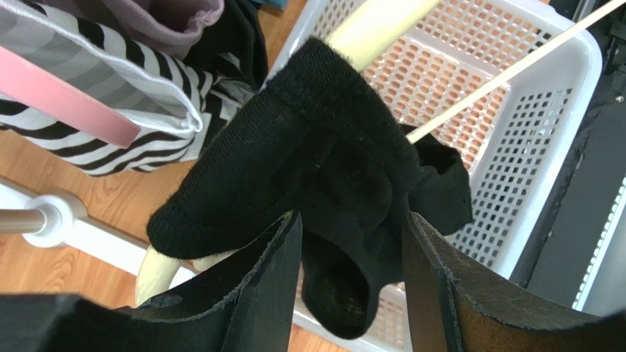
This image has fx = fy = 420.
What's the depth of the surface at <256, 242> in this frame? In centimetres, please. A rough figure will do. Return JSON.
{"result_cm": 11}
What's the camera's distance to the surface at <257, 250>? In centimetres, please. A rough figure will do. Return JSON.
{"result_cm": 11}
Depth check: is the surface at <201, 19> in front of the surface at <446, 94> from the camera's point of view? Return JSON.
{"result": true}
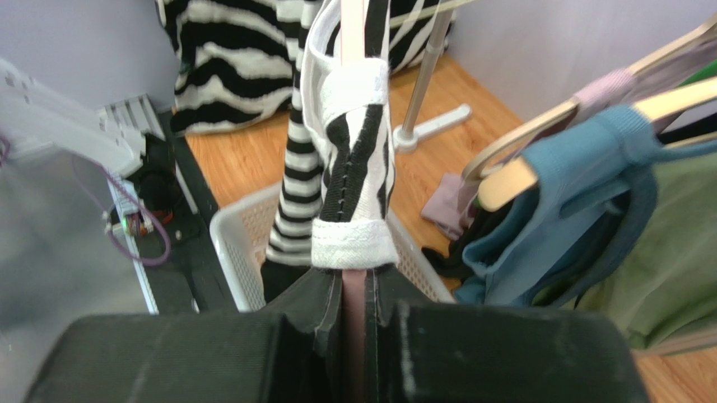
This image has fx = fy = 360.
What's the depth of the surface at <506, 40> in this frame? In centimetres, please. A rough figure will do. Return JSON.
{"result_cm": 81}
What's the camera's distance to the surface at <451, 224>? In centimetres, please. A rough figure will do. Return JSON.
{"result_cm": 68}
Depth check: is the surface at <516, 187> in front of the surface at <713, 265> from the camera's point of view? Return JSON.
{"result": true}
